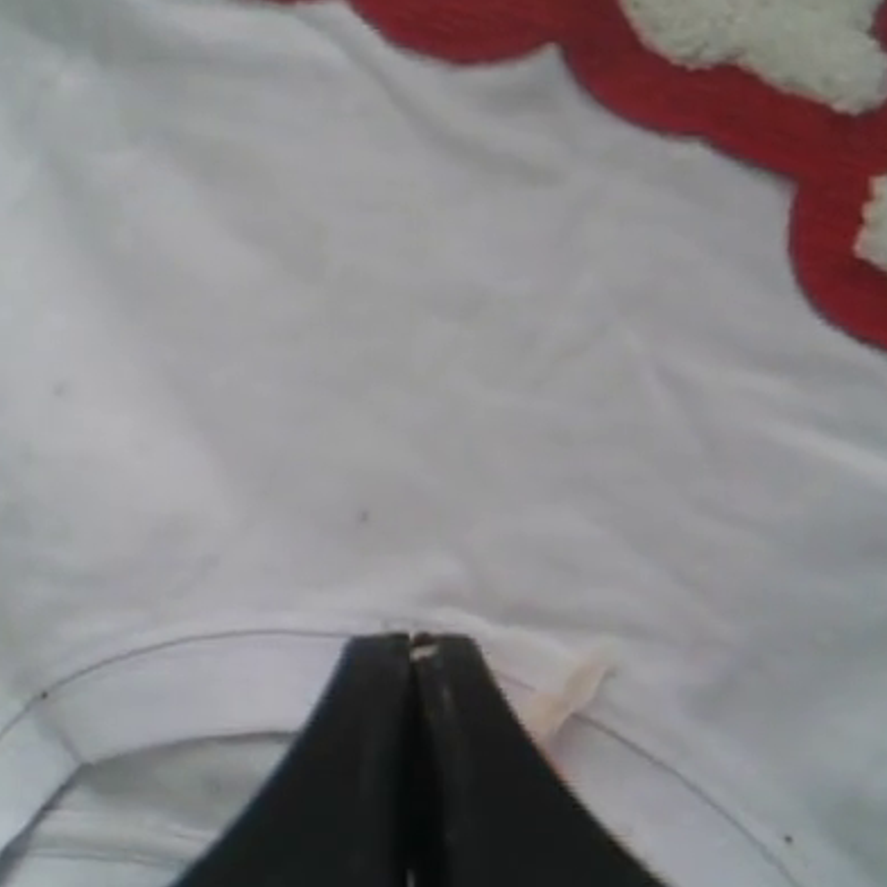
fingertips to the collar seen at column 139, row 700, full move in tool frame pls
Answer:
5.4cm left, 5.7cm down and 8.6cm forward.
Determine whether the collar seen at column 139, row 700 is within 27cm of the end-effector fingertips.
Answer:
Yep.
